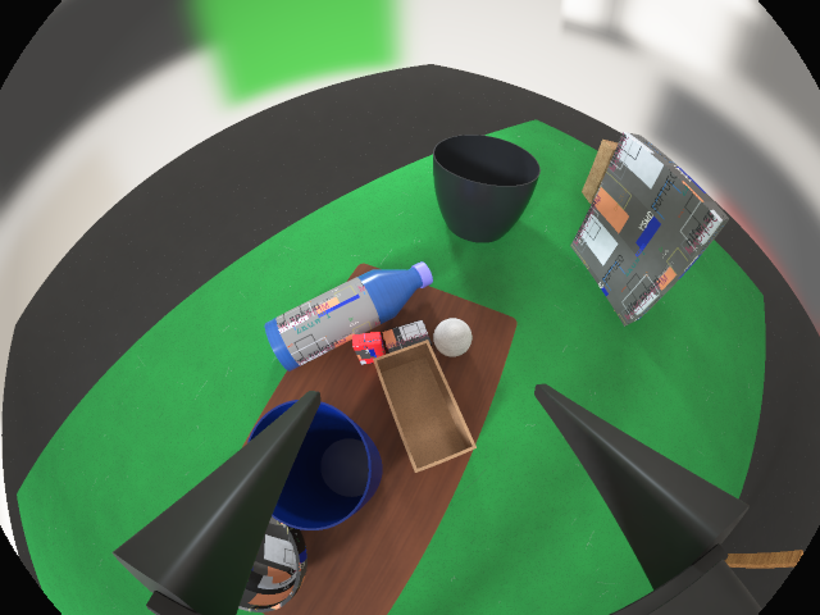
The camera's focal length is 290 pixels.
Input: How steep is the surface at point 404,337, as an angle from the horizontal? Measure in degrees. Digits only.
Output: 0
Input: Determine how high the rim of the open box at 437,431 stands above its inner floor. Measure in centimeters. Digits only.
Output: 4
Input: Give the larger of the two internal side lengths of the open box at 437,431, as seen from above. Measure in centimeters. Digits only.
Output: 11
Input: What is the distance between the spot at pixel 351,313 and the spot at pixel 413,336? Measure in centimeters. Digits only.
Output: 8
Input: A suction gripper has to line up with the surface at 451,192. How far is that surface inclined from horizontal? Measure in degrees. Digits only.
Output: 86
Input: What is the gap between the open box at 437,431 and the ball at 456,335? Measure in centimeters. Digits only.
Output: 1
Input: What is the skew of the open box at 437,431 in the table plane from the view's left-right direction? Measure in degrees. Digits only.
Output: 69
